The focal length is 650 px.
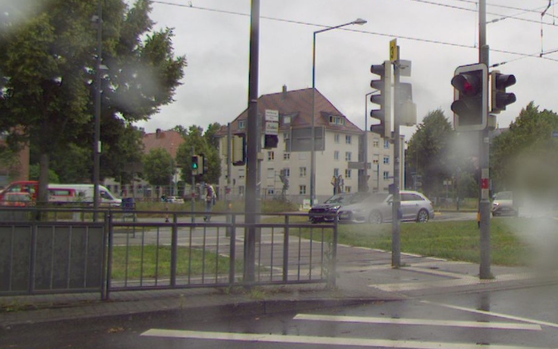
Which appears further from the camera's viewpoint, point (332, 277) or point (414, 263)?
point (414, 263)

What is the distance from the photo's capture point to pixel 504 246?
13510 millimetres

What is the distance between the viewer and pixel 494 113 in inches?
380

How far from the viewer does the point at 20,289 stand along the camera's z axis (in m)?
7.07

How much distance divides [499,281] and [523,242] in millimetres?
6257

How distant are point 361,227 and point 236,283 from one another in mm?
12908

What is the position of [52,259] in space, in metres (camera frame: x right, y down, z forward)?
(-2.31, 0.85, 7.23)

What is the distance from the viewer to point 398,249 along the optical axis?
46.6 ft

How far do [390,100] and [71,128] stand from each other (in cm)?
2436

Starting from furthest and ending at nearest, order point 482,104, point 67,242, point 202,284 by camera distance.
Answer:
point 482,104 > point 202,284 > point 67,242

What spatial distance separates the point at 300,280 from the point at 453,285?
2.04 metres

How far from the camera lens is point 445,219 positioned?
2395 centimetres

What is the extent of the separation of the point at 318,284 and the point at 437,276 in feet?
6.93

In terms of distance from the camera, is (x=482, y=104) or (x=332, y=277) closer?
(x=332, y=277)

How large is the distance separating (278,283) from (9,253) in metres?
2.99

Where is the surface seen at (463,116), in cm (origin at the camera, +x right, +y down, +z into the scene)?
(284, -86, 972)

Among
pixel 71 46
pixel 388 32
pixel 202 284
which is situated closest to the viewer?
pixel 202 284

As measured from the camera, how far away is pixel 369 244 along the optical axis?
15.7 m

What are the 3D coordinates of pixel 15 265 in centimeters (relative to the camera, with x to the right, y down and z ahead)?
(-264, 89, 713)

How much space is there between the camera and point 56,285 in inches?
286

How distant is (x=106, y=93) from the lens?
3447cm

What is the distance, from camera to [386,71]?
12.1 m

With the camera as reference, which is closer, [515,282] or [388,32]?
[515,282]
